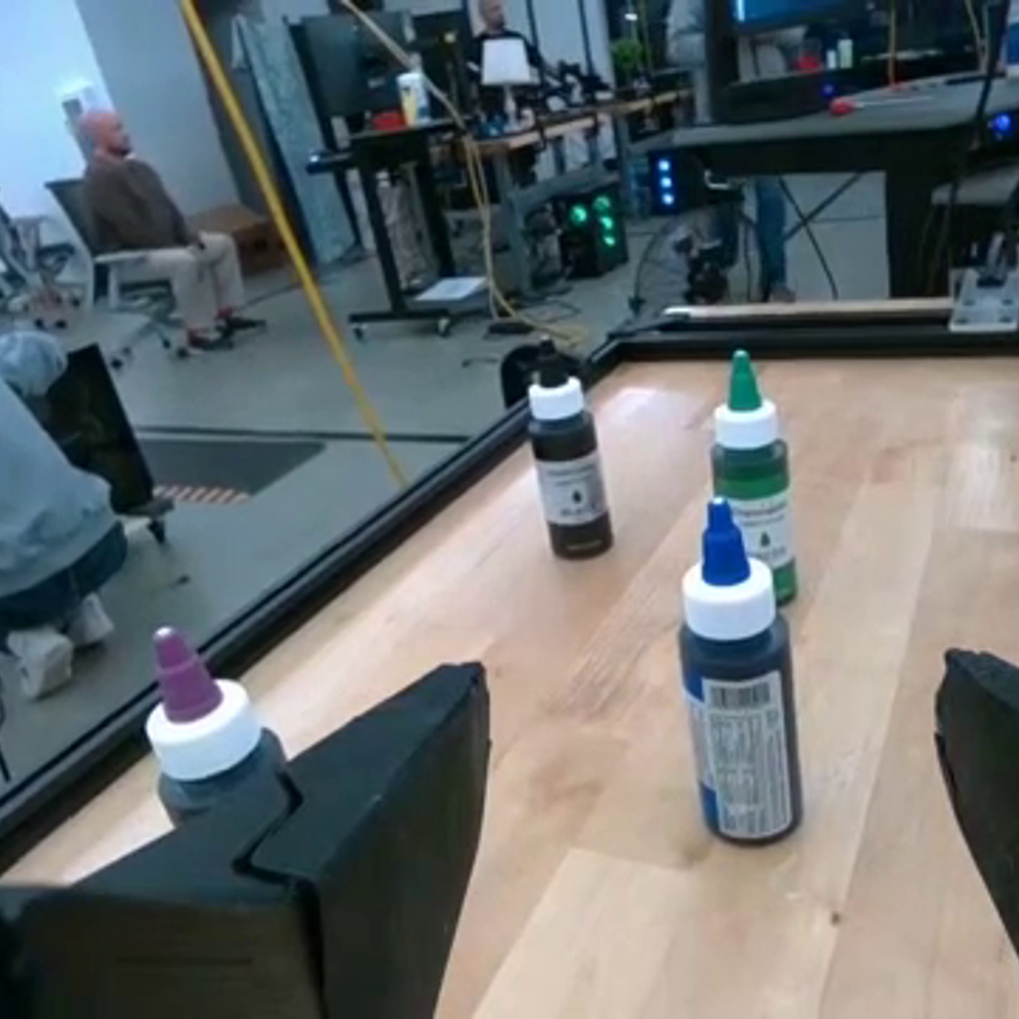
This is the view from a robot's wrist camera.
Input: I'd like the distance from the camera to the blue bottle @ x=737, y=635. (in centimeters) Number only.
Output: 27.3
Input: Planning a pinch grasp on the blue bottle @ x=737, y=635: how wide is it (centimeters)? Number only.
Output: 3.3
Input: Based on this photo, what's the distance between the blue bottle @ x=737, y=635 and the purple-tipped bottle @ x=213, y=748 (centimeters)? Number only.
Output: 15.1
